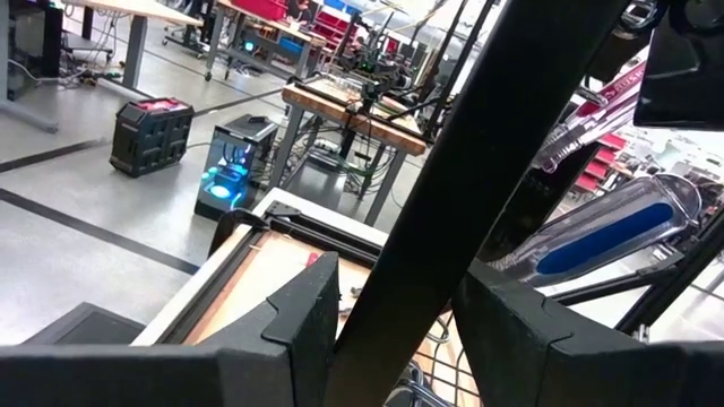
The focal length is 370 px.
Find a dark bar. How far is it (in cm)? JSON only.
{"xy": [549, 34], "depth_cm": 7.0}
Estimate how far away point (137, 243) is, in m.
1.584
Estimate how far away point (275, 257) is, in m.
0.603
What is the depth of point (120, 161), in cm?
194.2
